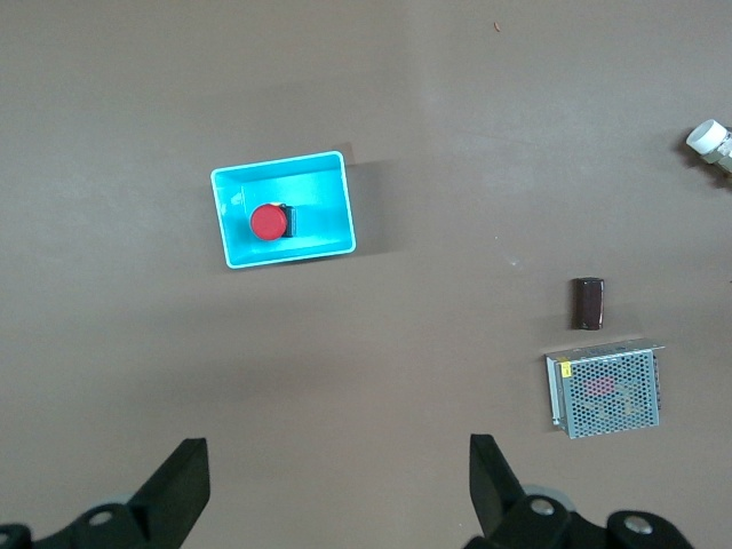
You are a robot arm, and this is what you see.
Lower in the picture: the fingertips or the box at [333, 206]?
the fingertips
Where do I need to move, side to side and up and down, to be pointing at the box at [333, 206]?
1.4 inches to the left and 4.7 inches up
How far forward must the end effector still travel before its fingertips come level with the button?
approx. 12.6 inches
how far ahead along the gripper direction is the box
approx. 15.6 inches
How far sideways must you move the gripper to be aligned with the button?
3.8 inches to the left
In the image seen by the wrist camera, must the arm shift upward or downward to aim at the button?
up
